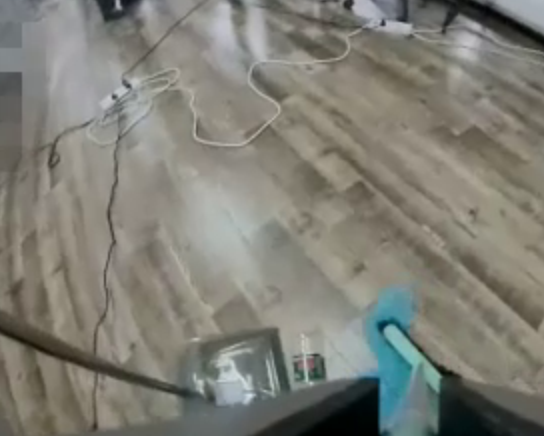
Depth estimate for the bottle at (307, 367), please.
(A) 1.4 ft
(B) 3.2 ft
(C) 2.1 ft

C

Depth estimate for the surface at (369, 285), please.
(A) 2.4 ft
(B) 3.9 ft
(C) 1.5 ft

A

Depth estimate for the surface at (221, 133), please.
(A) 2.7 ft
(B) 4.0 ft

B

